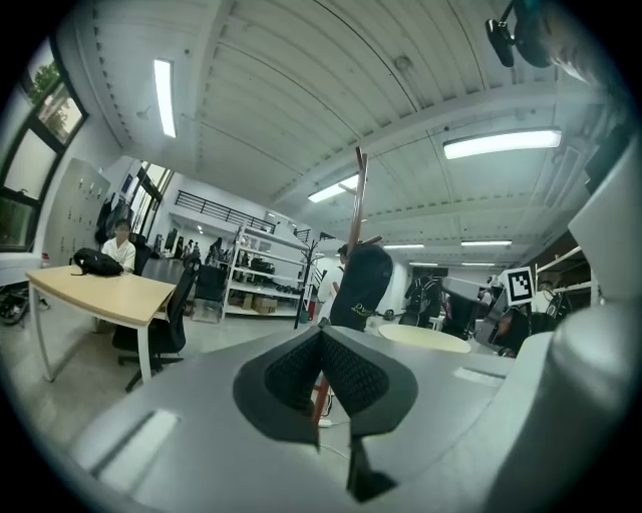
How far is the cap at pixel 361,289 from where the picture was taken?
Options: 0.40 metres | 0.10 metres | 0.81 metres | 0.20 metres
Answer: 0.40 metres
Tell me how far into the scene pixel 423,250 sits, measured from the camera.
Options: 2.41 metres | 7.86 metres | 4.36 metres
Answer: 4.36 metres
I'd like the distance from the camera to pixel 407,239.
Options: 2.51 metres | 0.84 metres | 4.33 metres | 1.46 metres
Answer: 4.33 metres
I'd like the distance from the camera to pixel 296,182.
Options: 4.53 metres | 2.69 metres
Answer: 2.69 metres
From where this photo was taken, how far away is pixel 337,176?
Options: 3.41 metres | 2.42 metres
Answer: 2.42 metres
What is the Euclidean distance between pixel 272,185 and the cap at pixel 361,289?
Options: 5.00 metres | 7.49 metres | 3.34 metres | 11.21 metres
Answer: 3.34 metres
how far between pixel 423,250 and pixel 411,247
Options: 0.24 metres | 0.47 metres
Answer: 0.47 metres
